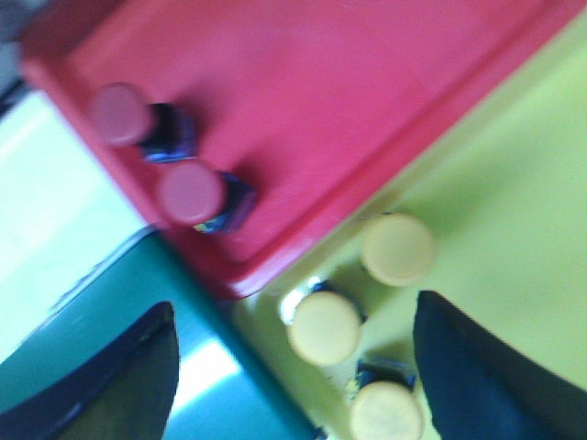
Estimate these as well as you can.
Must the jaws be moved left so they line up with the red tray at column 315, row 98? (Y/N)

N

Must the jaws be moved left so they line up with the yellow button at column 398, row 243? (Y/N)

N

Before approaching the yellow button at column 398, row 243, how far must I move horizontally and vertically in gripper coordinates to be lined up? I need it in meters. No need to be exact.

right: 0.05 m, down: 0.03 m

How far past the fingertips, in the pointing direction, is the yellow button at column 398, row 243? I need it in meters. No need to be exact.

0.12 m

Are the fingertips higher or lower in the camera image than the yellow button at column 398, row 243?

lower

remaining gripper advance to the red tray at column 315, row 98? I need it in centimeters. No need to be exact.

23 cm

